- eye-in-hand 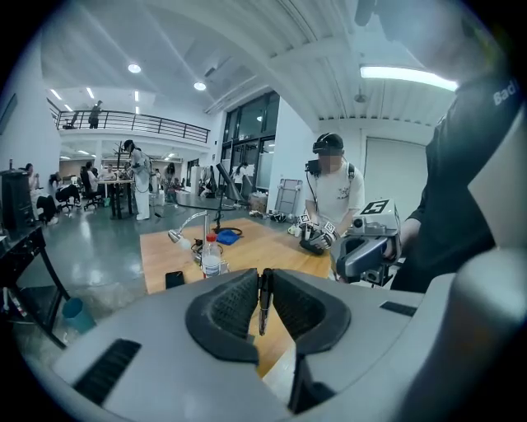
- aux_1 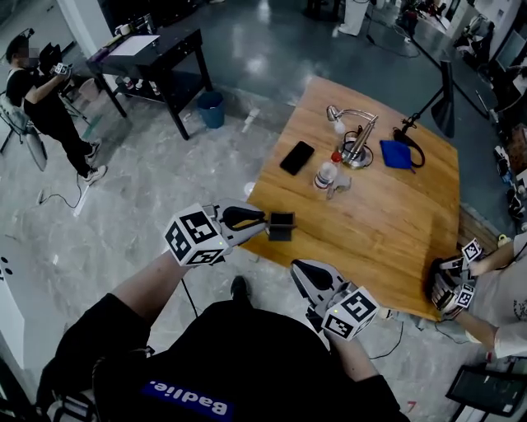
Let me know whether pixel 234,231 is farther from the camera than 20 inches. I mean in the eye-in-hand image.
yes
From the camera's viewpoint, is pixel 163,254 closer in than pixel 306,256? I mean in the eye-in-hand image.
yes
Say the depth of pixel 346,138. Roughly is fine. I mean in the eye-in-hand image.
about 92 inches
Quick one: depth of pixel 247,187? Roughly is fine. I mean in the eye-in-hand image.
about 185 inches
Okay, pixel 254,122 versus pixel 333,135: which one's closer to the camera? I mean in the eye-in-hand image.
pixel 333,135
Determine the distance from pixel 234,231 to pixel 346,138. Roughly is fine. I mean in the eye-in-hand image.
about 123 inches
